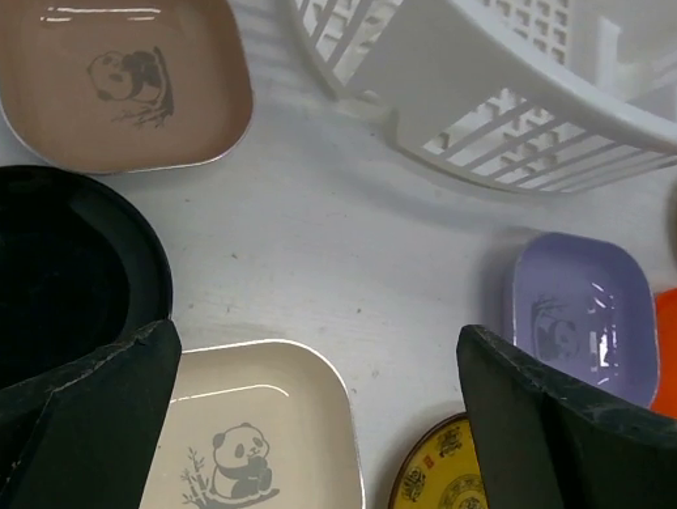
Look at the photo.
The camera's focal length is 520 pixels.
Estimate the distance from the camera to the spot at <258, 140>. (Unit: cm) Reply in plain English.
The image puts the spot at <258, 140> at a depth of 36.3cm.
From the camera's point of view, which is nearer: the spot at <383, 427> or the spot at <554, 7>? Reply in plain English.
Measured from the camera, the closer of the spot at <383, 427> and the spot at <554, 7> is the spot at <383, 427>.
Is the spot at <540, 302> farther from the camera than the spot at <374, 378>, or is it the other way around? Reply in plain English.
When the spot at <540, 302> and the spot at <374, 378> are compared by camera distance, the farther is the spot at <540, 302>.
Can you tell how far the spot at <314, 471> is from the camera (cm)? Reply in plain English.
The distance from the camera to the spot at <314, 471> comes out to 32.4cm.
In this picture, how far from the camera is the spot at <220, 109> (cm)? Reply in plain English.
The distance from the camera to the spot at <220, 109> is 35.1cm.
